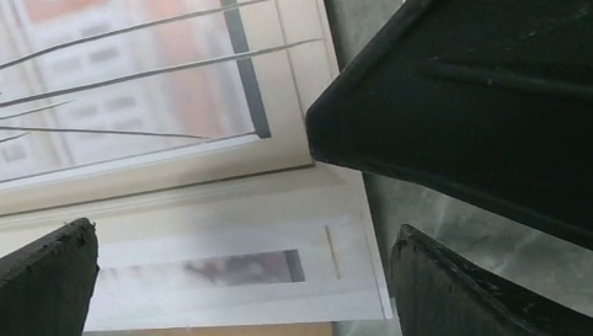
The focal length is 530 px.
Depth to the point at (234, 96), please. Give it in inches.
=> approx. 6.7 in
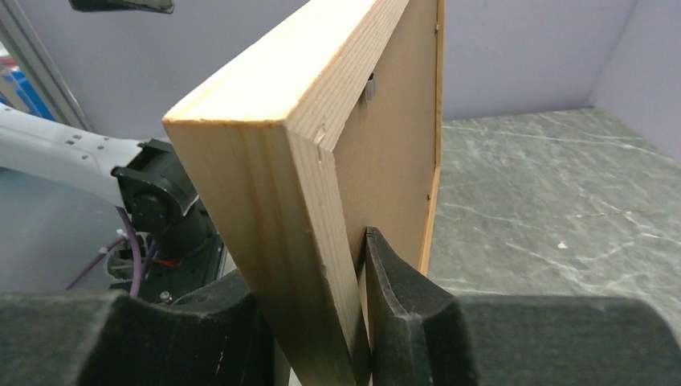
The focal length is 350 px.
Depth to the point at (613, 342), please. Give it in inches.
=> approx. 1.2 in
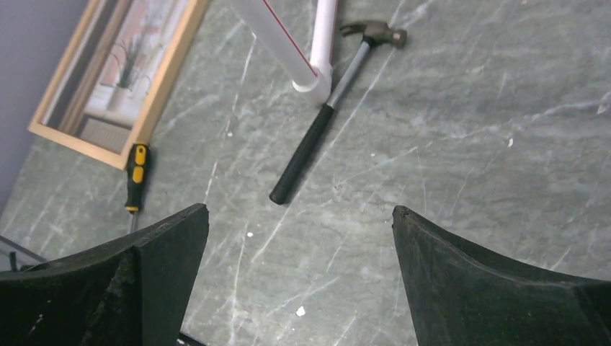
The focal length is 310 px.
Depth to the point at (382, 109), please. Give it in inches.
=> approx. 13.8 in
